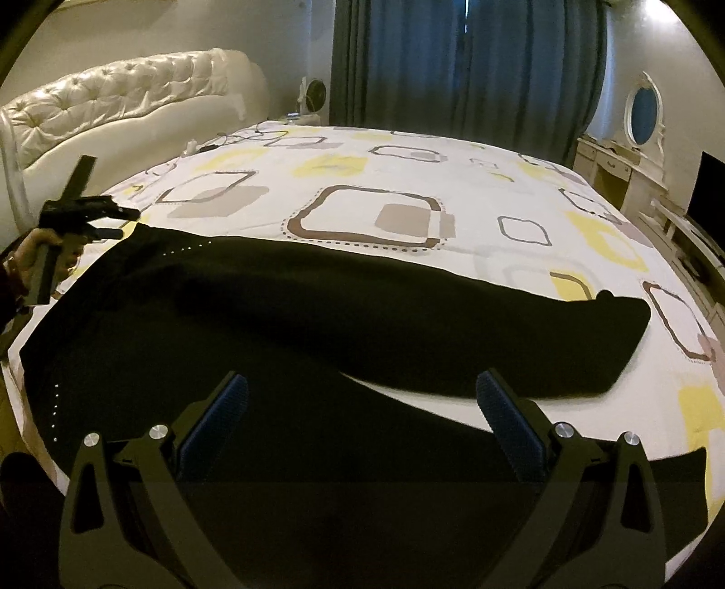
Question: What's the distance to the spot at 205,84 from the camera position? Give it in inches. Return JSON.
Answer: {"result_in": 38.5}

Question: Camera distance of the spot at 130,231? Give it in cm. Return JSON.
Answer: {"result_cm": 43.7}

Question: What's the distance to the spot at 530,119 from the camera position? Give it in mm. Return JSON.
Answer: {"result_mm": 2083}

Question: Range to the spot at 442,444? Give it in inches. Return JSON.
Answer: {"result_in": 7.0}

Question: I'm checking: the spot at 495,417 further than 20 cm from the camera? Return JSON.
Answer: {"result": false}

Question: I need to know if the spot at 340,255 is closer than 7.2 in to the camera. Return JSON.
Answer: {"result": false}

